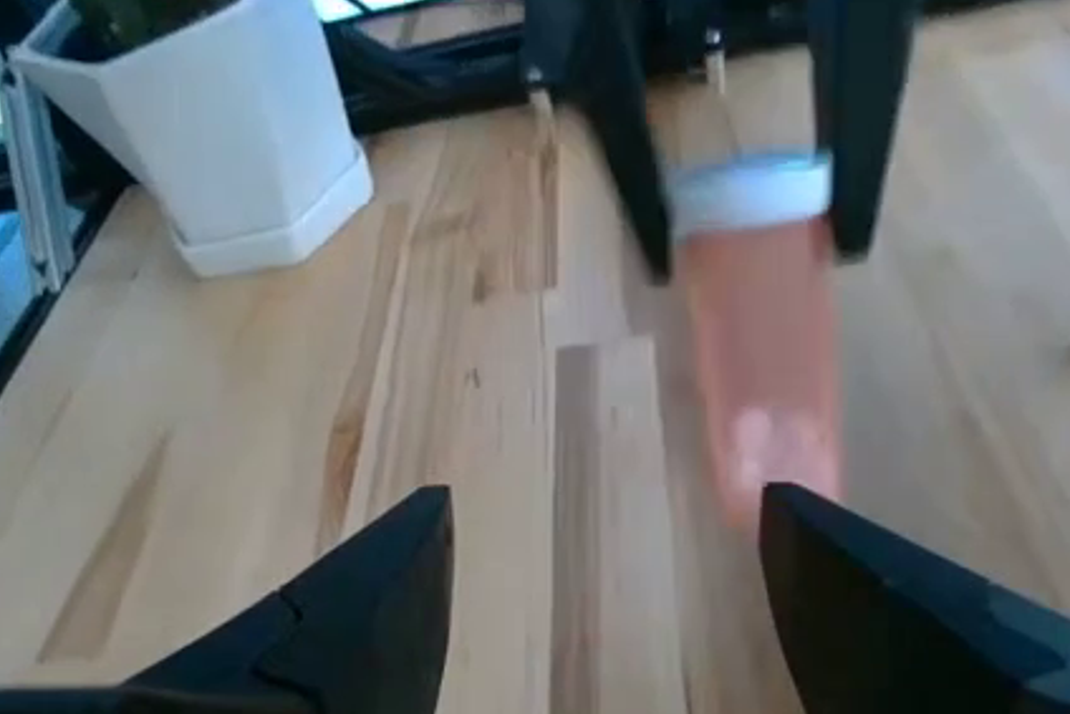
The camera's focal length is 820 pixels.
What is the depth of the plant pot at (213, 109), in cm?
42.0
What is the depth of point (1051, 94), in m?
0.409
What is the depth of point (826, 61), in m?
0.143
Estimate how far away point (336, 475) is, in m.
0.354
